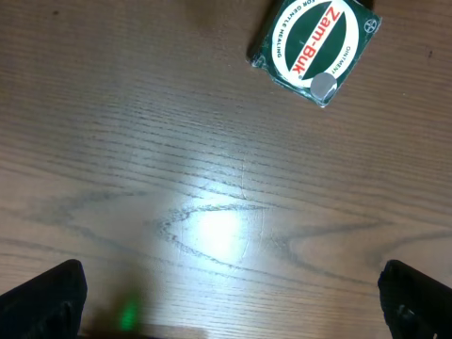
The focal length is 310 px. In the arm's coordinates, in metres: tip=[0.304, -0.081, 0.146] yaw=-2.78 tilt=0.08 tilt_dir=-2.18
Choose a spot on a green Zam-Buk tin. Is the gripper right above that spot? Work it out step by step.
Green Zam-Buk tin: pixel (318, 32)
Spot straight below the gripper: (217, 131)
Offset right in the picture ≈ 0.062 m
Offset up in the picture ≈ 0.072 m
Picture right, in the arm's axes = (cos(yaw), sin(yaw)) = (cos(-2.78), sin(-2.78)) = (-0.935, -0.354)
Picture up, in the arm's axes = (-sin(yaw), cos(yaw)) = (0.354, -0.935)
Move = offset right × picture right + offset up × picture up = 0.062 × (-0.935, -0.354) + 0.072 × (0.354, -0.935) = (-0.032, -0.089) m
Goal = tip + move = (0.304, -0.081) + (-0.032, -0.089) = (0.272, -0.170) m
Length of the move = √((-0.032)² + (-0.089)²) = 0.095 m
Lined up (within 0.02 m)? 0.095 ≥ 0.02, so no
